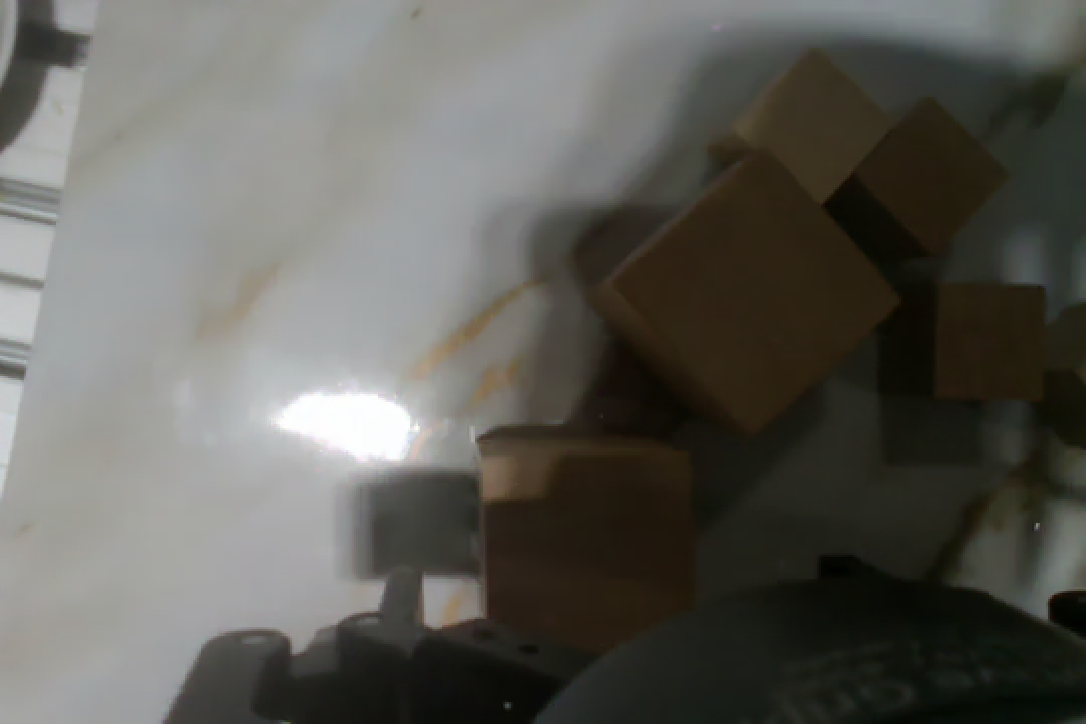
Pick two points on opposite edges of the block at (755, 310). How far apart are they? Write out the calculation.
True size: about 5.1 cm
Edge pixels: (674, 220), (818, 380)
Apparent size = sqrt((818 - 674)^2 + (380 - 220)^2) = 215 px
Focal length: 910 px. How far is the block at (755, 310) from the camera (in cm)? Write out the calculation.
Distance = focal length * true size / apparent size = 910 * 5.1 / 215 = 21.6 cm
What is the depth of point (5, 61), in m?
0.242
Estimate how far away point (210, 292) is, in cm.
26.1
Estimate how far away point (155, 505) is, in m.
0.261
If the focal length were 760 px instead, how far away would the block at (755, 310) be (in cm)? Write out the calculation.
Distance = focal length * true size / apparent size = 760 * 5.1 / 215 = 18.0 cm
